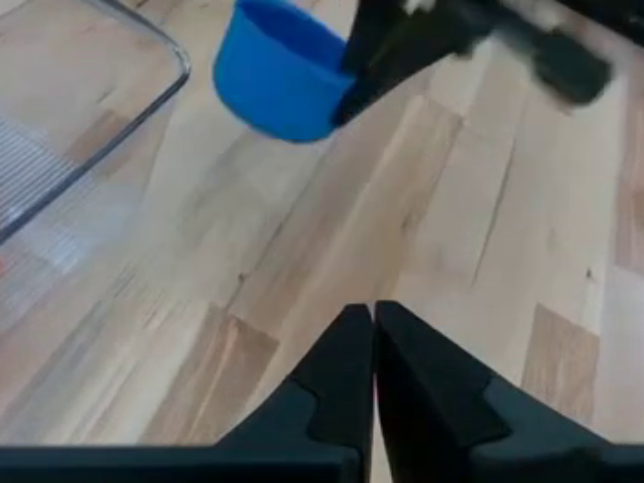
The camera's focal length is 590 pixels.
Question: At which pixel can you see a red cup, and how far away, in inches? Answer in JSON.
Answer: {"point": null, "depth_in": null}

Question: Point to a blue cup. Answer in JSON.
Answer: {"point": [280, 63]}

